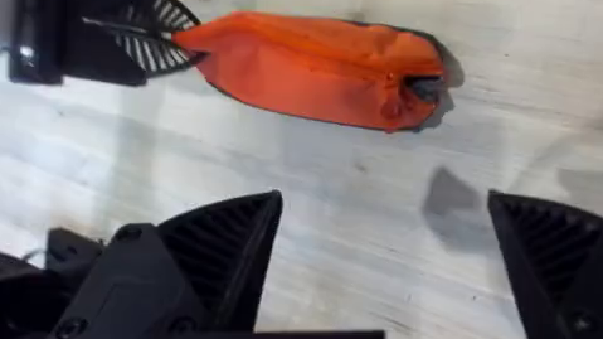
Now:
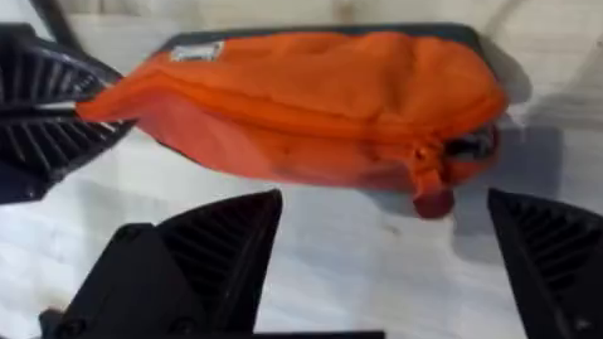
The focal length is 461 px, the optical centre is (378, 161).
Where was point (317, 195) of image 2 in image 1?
[312, 140]
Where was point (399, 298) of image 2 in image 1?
[357, 220]
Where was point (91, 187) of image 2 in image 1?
[130, 124]
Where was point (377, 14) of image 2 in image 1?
[376, 21]
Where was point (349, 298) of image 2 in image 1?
[320, 220]
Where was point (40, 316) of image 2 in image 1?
[49, 234]
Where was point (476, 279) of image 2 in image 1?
[413, 207]
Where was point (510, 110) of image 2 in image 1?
[450, 90]
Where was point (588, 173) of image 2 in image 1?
[492, 135]
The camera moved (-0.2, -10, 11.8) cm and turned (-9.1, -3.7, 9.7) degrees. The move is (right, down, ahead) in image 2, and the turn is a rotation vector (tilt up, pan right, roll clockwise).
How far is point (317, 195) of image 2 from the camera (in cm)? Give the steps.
In image 1: (312, 140)
Lens distortion: small
Corrected for the turn = (312, 140) rotated by (9.1, 3.7, -9.7) degrees = (332, 75)
Parallax in y = 75 - 195 = -120 px
Pixels from centre = 75 - 161 = -86 px
Depth = (focal length * move down - pixels from centre * move ahead) / parallax = (461 * (-10) - (-86) * 11.8) / (-120) = (-4610 - (-1014.8)) / (-120) = -3595.2 / (-120) = 30.0 cm
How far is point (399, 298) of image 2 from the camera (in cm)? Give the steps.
In image 1: (357, 220)
Lens distortion: small
Corrected for the turn = (357, 220) rotated by (9.1, 3.7, -9.7) degrees = (391, 147)
Parallax in y = 147 - 298 = -151 px
Pixels from centre = 147 - 161 = -14 px
Depth = (focal length * move down - pixels from centre * move ahead) / parallax = (461 * (-10) - (-14) * 11.8) / (-151) = (-4610 - (-165.2)) / (-151) = -4444.8 / (-151) = 29.4 cm
